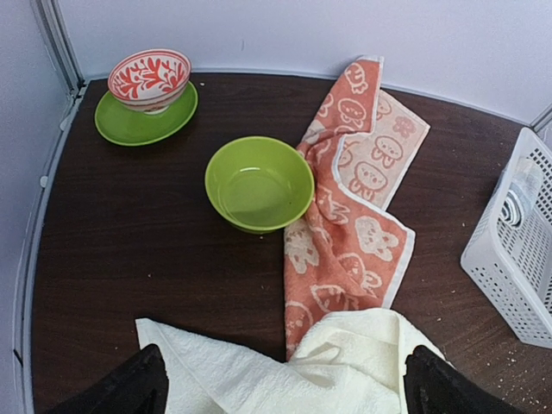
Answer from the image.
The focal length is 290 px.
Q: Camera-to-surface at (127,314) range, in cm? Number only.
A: 25.9
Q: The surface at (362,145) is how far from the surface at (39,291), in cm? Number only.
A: 47.0
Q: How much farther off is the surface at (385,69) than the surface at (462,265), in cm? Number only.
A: 12.7
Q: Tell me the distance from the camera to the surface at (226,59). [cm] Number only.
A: 44.1
